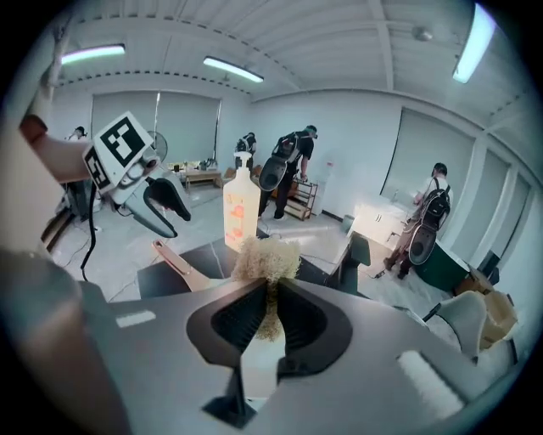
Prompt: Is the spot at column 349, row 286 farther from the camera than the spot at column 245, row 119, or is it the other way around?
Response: the spot at column 245, row 119

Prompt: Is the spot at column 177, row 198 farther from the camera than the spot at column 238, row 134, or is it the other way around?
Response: the spot at column 238, row 134

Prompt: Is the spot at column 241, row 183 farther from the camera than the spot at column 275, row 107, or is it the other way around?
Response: the spot at column 275, row 107

